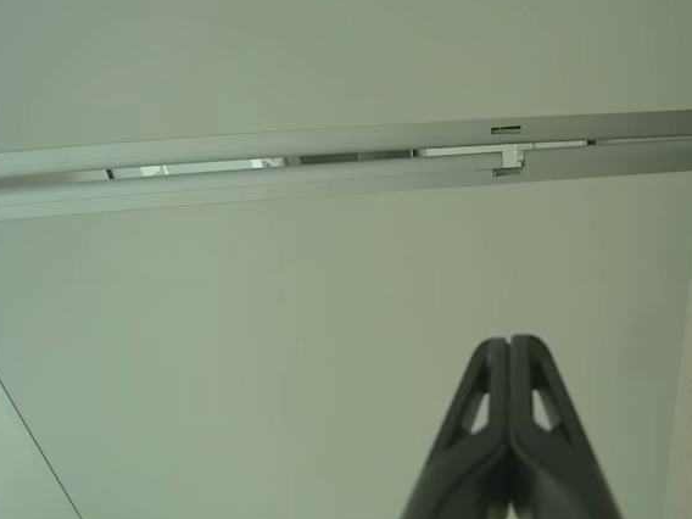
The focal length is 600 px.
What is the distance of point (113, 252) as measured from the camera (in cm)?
69.4

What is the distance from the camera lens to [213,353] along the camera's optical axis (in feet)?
2.468

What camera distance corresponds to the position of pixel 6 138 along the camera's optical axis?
68.1 centimetres

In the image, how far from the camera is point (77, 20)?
24.91 inches

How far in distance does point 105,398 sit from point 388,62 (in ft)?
1.579

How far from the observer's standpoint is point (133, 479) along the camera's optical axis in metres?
0.791

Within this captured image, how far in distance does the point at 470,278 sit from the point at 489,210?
0.265 ft

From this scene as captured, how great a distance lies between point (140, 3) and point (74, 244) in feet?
0.789

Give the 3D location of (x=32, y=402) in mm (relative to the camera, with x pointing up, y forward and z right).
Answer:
(-164, 750, -345)

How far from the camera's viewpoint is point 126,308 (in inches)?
28.25

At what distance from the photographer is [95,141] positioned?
0.679 meters

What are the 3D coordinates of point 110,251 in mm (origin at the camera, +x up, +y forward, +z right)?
(4, 693, -234)

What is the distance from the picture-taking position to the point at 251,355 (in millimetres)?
753

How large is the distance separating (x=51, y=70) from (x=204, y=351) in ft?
1.018

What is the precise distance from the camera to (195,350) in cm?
74.5

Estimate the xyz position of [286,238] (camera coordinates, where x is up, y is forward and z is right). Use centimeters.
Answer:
(2.2, 69.5, -6.0)

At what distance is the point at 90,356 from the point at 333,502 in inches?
14.16

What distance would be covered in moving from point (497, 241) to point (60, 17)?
454 mm
